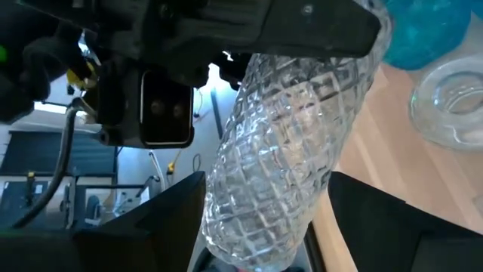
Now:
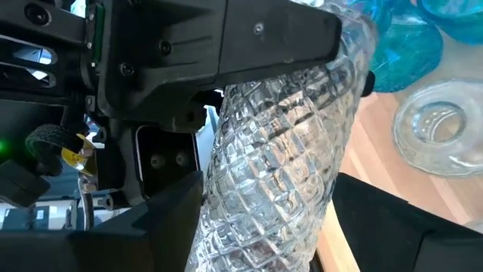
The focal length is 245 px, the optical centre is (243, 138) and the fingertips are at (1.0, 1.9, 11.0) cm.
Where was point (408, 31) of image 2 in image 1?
[436, 3]
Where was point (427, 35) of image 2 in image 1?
[457, 6]
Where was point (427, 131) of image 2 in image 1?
[447, 102]
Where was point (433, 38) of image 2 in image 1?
[462, 9]
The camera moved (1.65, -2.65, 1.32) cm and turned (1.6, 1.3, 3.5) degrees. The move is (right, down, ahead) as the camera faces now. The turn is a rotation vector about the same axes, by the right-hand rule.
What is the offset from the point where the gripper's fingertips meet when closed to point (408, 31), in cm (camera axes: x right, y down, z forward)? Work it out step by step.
In image 1: (436, 3)
Lens distortion: small
Corrected for the turn = (436, 3) rotated by (-1.6, -1.3, -3.5) degrees = (416, 3)
Disparity in y = 3 − 31 = -28 px
Pixels from centre = 3 − 138 = -135 px
Depth = (focal length × move down − pixels from centre × move ahead) ÷ disparity = (245 × (-2.65) − (-135) × 1.32) ÷ (-28) = (-649.25 − (-178.2)) ÷ (-28) = -471.05 ÷ (-28) = 16.8 cm
Right of the camera ≈ 11.5 cm
Down from the camera ≈ -7.5 cm
From the fingertips = (right, down, depth) − fingertips = (11.5, -7.5, 16.8) − (1.0, 1.9, 11.0) = (10.5, -9.4, 5.8) cm
Would closing now pinch that exact spot? no
